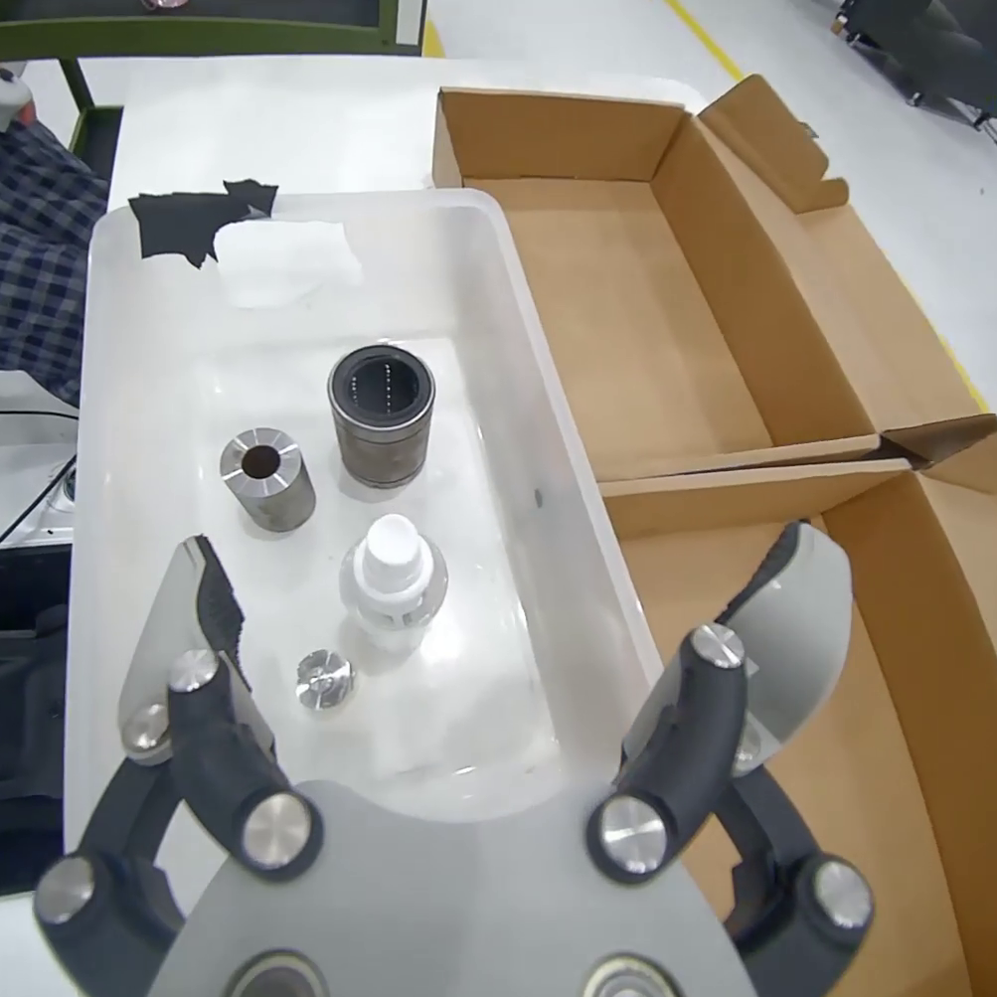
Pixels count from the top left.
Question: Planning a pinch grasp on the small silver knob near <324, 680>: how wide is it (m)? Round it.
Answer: 0.02

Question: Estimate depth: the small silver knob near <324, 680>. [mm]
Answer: 202

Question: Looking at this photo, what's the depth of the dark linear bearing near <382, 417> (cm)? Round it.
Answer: 22

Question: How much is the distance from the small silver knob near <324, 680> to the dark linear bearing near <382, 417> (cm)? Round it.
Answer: 12

